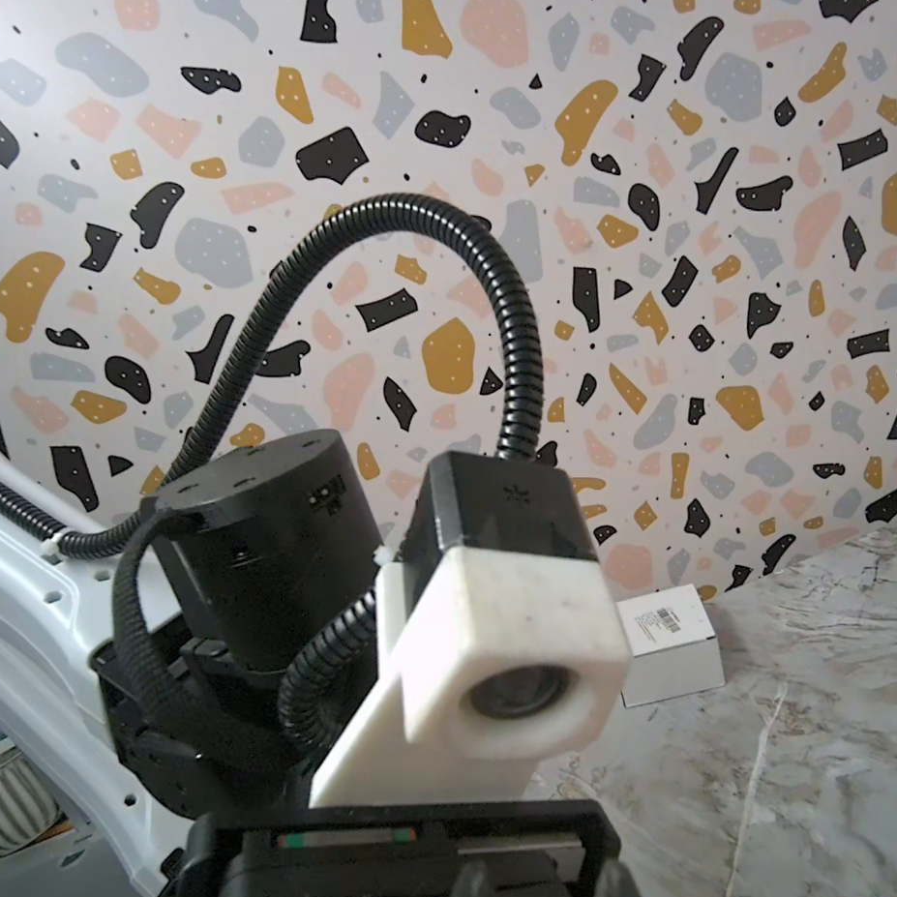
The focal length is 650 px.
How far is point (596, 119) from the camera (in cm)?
60.0
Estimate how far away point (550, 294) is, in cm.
63.8
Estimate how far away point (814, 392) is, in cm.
73.0
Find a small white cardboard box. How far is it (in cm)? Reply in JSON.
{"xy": [676, 663], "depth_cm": 56.5}
